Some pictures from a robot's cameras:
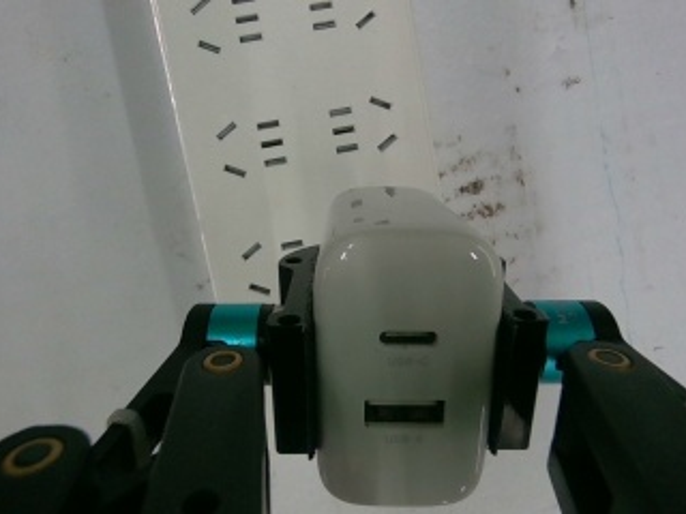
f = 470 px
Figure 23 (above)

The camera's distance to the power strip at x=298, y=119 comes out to 16 centimetres.
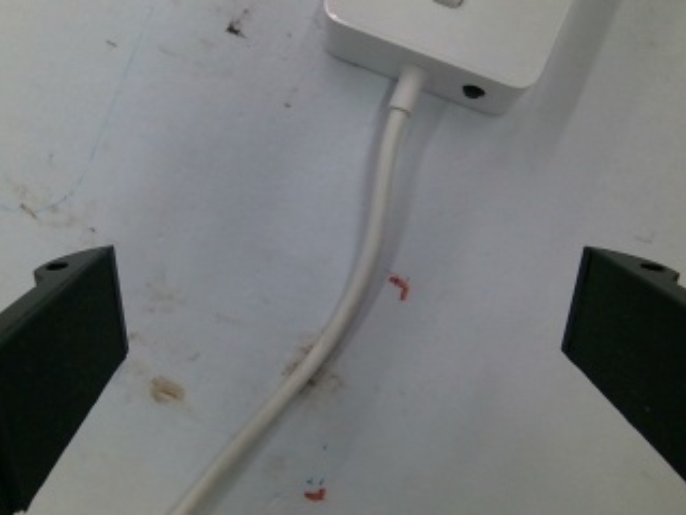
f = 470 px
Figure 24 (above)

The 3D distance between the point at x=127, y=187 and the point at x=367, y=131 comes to 11 centimetres.
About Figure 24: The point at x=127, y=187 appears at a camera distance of 20 centimetres.
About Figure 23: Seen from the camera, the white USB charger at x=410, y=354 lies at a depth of 8 centimetres.
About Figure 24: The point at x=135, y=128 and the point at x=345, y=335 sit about 13 centimetres from each other.
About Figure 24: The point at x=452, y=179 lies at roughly 20 centimetres from the camera.
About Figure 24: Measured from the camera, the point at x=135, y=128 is 21 centimetres away.
